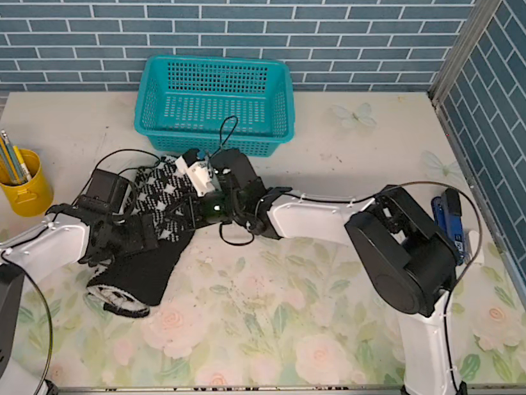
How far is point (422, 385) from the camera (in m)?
0.634
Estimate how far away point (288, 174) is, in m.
1.074
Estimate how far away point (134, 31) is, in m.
1.118
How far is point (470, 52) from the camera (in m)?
1.138
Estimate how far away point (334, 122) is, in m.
1.192
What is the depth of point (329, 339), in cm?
84.2
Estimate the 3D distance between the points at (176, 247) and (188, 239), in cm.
2.9
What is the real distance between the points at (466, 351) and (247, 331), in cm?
38.9
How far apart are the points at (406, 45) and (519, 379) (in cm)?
72.8
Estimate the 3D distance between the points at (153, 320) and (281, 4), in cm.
72.0
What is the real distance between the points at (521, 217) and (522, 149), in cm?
13.9
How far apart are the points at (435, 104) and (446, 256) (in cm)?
82.2
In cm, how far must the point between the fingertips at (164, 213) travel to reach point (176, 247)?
7.0
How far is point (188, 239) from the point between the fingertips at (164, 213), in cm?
7.1
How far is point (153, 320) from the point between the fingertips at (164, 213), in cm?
19.9
